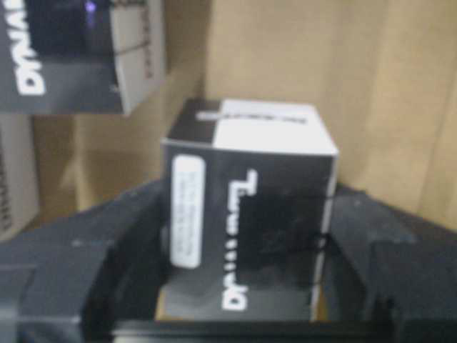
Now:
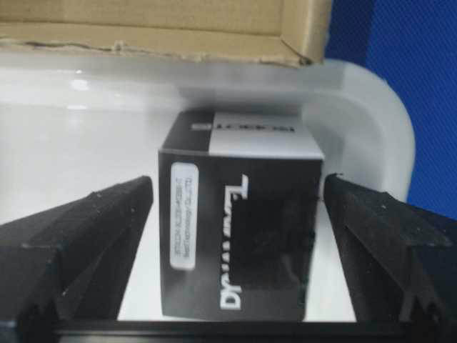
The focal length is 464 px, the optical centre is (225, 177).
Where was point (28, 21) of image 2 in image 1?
hidden
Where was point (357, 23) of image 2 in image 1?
out of view
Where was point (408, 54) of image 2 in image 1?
out of view
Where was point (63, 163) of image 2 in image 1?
out of view
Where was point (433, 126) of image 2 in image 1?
out of view
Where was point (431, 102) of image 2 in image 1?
out of view
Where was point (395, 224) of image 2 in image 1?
on the gripper
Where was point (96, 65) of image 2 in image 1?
out of view
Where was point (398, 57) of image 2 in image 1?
out of view
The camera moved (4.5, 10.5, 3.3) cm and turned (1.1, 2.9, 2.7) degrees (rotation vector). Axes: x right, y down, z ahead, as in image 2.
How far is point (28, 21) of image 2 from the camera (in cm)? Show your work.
Same point in image 1: hidden, so can't triangulate
Depth by eye ≈ 17.4 cm
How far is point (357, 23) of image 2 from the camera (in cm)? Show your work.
Same point in image 1: out of view, so can't triangulate
Depth by eye ≈ 17.3 cm
